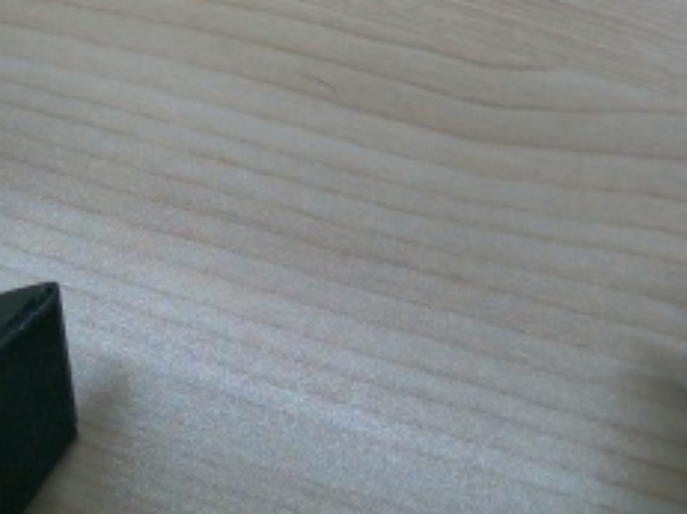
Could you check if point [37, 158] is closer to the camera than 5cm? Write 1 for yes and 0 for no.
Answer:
0
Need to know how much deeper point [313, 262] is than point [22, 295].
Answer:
Roughly 2.9cm farther from the camera.
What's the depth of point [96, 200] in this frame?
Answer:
Around 11.3cm.
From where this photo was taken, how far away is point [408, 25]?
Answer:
It's roughly 13.3cm from the lens.
